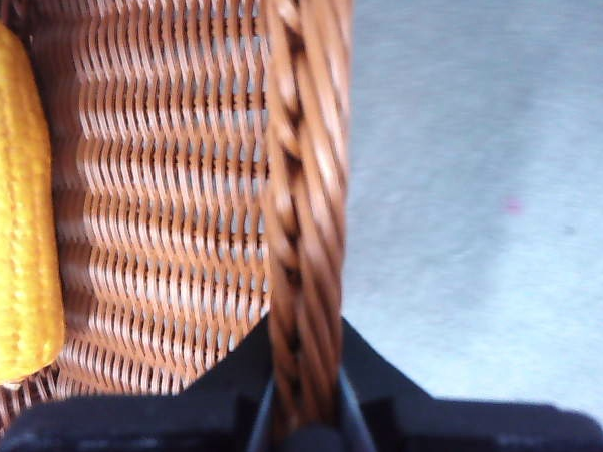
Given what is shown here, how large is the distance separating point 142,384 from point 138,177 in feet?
0.31

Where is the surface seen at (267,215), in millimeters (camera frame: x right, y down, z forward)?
(-6, -2, 86)

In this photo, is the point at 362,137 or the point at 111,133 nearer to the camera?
the point at 111,133

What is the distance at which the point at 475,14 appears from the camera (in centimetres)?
25.9

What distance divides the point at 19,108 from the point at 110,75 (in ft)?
0.16

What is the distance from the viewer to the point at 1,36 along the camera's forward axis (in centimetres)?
20.7

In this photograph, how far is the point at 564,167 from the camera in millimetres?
271

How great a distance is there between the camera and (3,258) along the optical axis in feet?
0.67

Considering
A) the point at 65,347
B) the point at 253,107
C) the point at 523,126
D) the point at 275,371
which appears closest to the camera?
the point at 275,371

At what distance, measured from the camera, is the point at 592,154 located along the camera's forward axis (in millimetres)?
268

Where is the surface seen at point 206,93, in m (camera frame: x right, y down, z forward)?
(-0.039, -0.055, 0.187)

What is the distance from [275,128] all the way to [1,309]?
0.612ft

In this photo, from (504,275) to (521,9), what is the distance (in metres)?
0.16

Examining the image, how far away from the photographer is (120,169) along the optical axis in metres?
0.21

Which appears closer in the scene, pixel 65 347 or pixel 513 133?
pixel 65 347

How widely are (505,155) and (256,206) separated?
6.69 inches

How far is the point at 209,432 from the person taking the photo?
5.4cm

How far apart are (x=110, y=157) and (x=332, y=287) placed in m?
0.16

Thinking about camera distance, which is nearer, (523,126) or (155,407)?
(155,407)

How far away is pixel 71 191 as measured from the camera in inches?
8.58

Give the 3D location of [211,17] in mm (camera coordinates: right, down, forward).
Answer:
(-36, -84, 182)

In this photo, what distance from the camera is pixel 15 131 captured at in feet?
0.68

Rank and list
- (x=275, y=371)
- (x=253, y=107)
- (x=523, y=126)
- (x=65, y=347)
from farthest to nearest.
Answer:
(x=523, y=126), (x=65, y=347), (x=253, y=107), (x=275, y=371)
